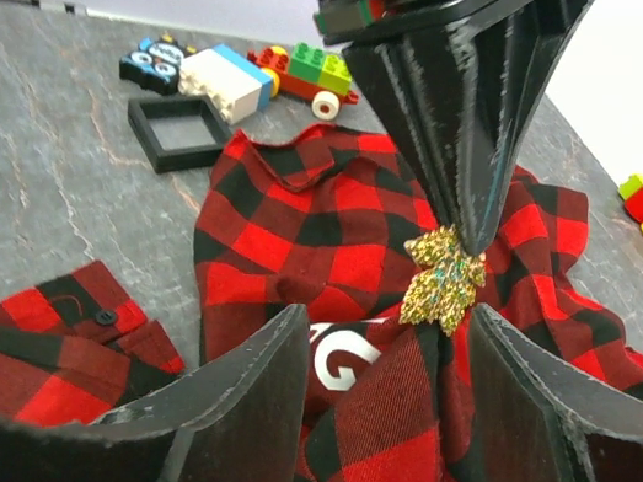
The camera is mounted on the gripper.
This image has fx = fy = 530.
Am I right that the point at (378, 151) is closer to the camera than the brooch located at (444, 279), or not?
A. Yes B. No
B
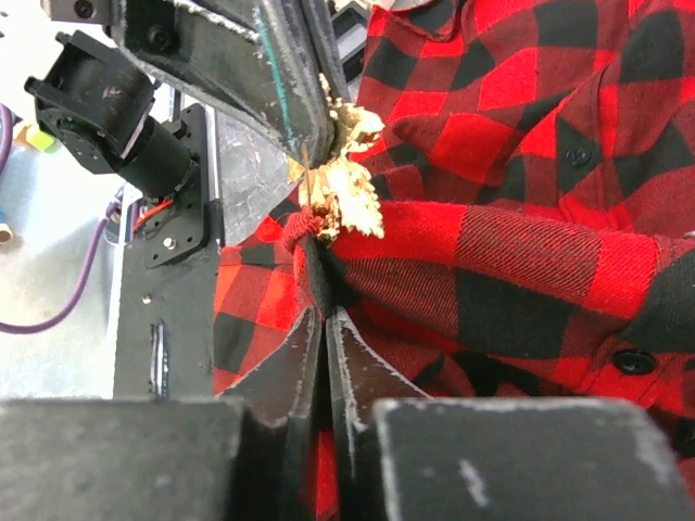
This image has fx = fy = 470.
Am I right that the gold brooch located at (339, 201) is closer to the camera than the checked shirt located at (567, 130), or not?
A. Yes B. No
A
